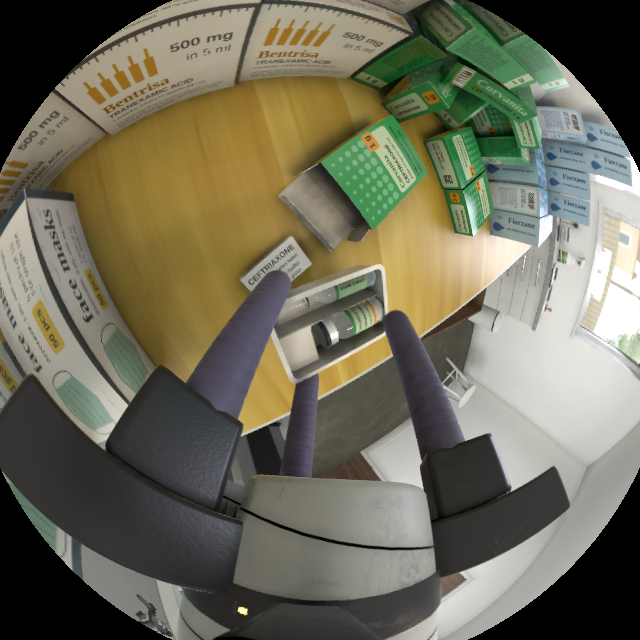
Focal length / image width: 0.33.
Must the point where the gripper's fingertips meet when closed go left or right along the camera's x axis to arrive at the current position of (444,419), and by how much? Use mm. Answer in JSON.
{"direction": "right", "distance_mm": 37}

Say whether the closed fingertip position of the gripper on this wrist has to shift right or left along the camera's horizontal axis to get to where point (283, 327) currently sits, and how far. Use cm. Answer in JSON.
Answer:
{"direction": "left", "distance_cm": 3.0}

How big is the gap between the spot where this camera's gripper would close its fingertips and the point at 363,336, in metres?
0.042

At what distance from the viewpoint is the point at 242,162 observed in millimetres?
120

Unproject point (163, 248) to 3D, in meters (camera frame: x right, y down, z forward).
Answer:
(-0.116, -0.053, 0.121)

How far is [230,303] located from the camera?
16.2 centimetres

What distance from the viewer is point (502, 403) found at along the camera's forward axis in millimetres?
1876

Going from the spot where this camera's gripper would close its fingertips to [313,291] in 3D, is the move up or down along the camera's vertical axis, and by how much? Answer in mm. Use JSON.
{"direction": "up", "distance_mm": 21}

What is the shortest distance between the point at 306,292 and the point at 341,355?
0.060m

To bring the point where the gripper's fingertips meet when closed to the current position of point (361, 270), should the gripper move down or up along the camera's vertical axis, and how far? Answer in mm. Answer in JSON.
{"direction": "up", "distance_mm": 36}

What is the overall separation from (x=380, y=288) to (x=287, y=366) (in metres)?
0.087

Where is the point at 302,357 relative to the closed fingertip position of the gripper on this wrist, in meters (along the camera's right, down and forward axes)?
(-0.017, 0.022, 0.007)

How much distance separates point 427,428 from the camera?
0.060 meters

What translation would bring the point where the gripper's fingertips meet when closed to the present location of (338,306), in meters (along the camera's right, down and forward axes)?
(0.008, -0.014, 0.012)

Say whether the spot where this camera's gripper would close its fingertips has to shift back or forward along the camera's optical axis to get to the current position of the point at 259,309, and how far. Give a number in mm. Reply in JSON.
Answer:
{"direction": "back", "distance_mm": 64}

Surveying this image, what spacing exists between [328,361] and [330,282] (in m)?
0.059

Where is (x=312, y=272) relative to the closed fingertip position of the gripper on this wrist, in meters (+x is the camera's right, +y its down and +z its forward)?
(-0.012, -0.046, 0.042)

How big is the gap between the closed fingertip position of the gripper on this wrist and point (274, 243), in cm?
7.9

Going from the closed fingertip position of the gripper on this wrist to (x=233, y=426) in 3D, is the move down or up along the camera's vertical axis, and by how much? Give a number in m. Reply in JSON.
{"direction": "down", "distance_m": 0.020}

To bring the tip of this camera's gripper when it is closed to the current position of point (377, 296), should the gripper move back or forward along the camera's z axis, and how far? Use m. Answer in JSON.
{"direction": "forward", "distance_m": 0.019}
